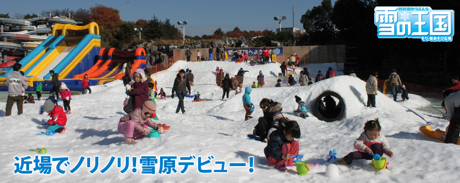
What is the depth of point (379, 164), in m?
5.188
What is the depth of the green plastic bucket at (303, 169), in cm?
510.9
